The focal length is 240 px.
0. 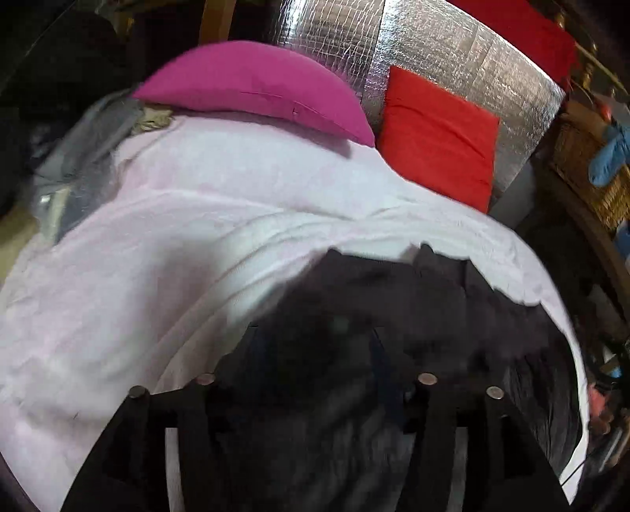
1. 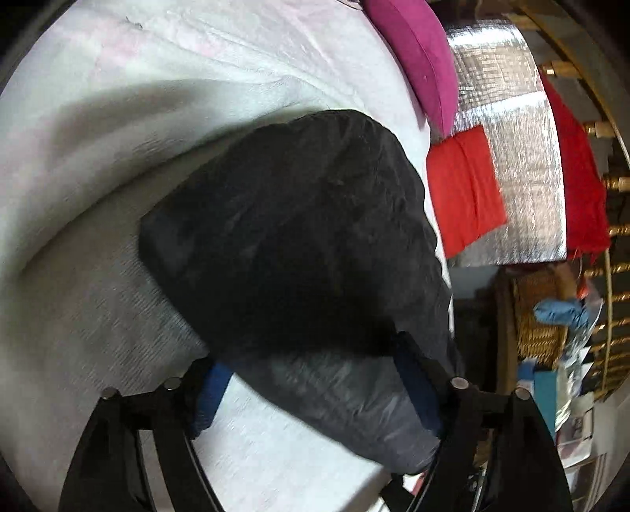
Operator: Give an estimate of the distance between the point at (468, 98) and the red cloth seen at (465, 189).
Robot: Straight line: 35.2cm.
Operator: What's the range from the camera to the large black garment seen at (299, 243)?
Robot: It's 10.7cm away.
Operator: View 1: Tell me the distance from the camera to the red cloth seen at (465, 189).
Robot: The red cloth seen at (465, 189) sits about 64.4cm away.
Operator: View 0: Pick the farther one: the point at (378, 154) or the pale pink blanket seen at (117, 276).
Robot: Farther: the point at (378, 154)
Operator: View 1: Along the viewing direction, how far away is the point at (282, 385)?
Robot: Somewhere near 10.1cm.
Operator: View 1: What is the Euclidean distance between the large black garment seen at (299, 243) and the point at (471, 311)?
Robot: It's about 123.5cm.
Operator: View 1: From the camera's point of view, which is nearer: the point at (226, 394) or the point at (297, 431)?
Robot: Going with the point at (226, 394).
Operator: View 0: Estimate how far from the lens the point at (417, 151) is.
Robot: About 52.2cm from the camera.
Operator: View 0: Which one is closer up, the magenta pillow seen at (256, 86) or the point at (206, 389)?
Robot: The point at (206, 389), it seems.
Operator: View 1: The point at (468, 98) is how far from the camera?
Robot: Approximately 55.1cm.
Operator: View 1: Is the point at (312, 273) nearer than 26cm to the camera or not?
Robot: Yes
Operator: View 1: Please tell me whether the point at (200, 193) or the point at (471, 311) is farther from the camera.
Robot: The point at (471, 311), by depth.
